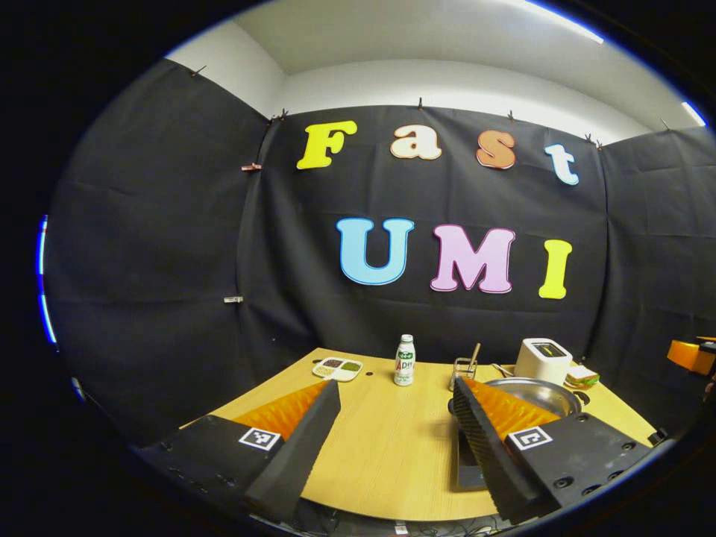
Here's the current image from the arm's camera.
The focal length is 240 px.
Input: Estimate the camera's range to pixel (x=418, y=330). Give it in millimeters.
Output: 942 millimeters
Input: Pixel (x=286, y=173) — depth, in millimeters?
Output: 1059 millimeters
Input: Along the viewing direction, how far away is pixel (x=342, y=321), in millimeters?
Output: 1010 millimeters
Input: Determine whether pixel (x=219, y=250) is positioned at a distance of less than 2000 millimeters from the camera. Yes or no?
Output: yes
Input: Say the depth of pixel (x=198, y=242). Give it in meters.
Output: 0.807 meters
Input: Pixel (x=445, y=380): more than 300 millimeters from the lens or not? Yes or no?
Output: yes
